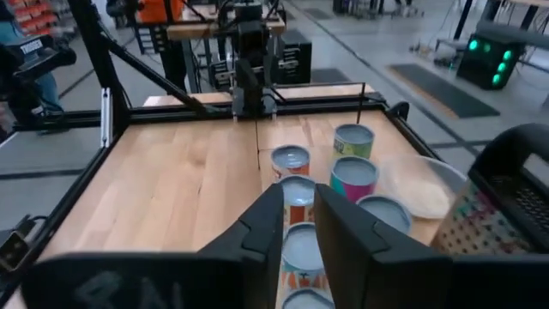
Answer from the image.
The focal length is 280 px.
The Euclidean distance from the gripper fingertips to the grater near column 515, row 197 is 25.9 centimeters.
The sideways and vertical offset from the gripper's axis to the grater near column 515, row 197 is 21.4 centimeters to the right and 7.1 centimeters down.
